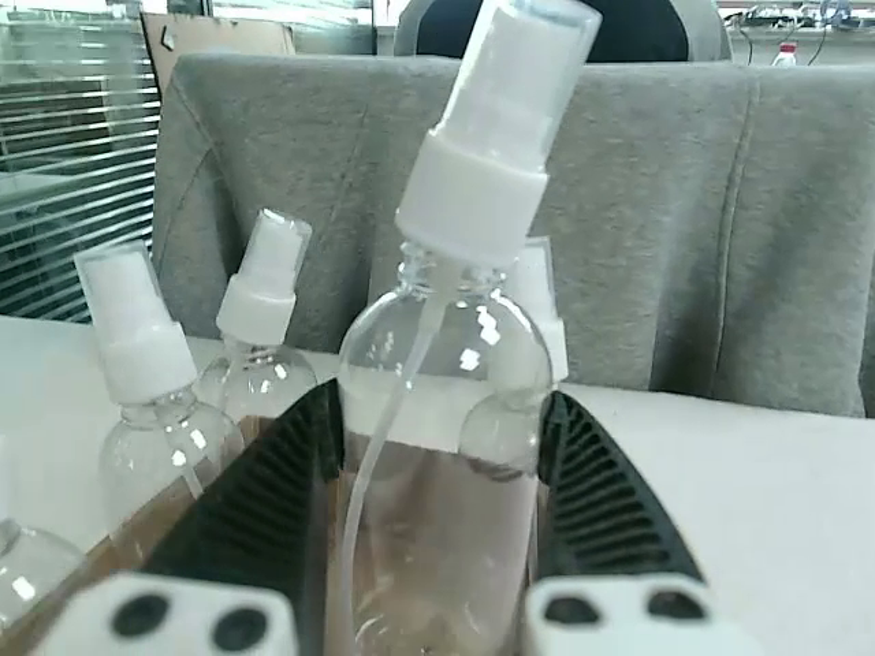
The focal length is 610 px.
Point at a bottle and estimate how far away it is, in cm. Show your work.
Position in the image: (260, 376)
Endpoints: (244, 431), (302, 221)
Apparent size = sqrt((302 - 244)**2 + (431 - 221)**2) = 218 px
Real size ~ 6.8 cm
Depth = focal length * real size / apparent size = 610 * 6.8 / 218 = 19.0 cm
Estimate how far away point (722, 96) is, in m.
0.292
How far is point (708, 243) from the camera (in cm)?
32.5
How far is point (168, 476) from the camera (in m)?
0.168
